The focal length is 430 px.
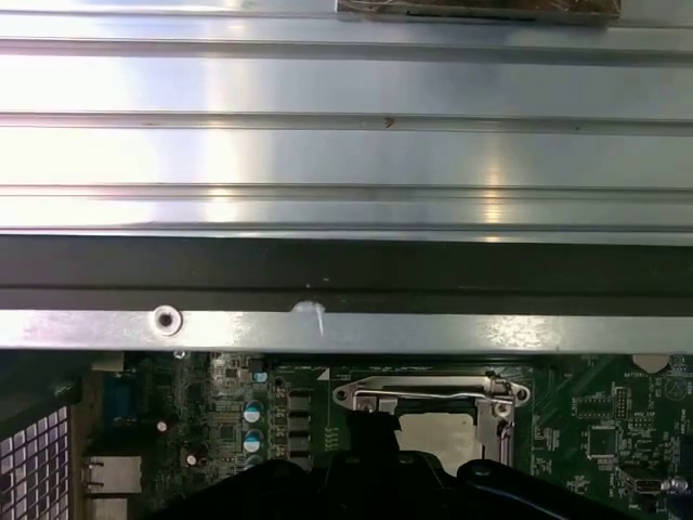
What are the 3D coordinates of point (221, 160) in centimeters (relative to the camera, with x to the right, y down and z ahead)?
(-7.2, -6.0, 24.7)

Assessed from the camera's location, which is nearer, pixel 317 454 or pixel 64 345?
pixel 64 345

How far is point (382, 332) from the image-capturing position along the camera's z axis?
7.1 cm

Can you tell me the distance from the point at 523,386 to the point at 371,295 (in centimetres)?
18.9

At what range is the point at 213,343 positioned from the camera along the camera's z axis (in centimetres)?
7.1

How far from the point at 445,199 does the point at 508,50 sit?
0.309 feet

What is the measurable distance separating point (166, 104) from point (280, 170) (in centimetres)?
7.5

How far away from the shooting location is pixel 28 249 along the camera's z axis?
0.07 m

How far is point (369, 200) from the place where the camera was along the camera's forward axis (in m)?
0.25

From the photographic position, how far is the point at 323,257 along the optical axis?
0.07 metres

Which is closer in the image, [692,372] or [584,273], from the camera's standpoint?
[584,273]

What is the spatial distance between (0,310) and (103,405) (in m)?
0.16

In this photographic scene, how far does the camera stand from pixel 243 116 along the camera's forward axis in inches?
9.65

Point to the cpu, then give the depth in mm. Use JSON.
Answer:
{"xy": [441, 437], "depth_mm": 217}

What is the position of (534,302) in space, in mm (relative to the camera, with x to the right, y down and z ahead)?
(32, 6, 72)

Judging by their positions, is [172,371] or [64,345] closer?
[64,345]

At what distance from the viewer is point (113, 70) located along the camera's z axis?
0.24m

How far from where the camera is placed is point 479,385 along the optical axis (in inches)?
8.79
